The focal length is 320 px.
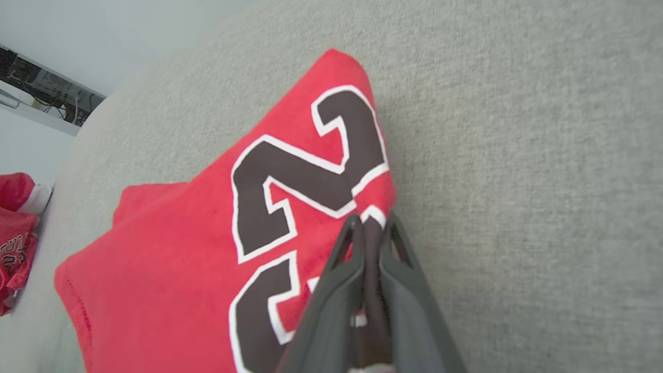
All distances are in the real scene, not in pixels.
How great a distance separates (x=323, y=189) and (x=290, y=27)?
16.6 centimetres

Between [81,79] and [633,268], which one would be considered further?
[81,79]

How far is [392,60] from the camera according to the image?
0.520ft

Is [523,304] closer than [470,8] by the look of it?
Yes

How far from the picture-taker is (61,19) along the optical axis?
839mm

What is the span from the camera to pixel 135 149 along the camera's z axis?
12.49 inches

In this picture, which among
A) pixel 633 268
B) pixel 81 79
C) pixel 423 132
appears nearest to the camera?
pixel 633 268

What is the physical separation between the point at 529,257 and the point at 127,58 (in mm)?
1139

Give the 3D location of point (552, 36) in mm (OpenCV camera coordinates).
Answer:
(85, -58, 115)

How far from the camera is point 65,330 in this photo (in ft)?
0.926

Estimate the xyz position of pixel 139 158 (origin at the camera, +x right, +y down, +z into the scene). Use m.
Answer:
(-0.173, -0.025, 0.303)

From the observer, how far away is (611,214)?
0.085 metres

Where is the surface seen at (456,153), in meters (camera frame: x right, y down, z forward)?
(0.049, -0.013, 0.120)

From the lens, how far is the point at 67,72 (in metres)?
1.071

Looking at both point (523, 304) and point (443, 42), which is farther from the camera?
point (443, 42)

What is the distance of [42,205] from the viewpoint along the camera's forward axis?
1.525 feet

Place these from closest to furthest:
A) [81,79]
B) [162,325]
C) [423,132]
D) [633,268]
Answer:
[633,268] < [423,132] < [162,325] < [81,79]

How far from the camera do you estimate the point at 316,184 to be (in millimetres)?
118

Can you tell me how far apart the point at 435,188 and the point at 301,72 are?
0.121 m

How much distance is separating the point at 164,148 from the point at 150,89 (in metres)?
0.128

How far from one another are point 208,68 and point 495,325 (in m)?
0.290

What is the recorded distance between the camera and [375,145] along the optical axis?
10.3cm

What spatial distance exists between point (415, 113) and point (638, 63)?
78 mm
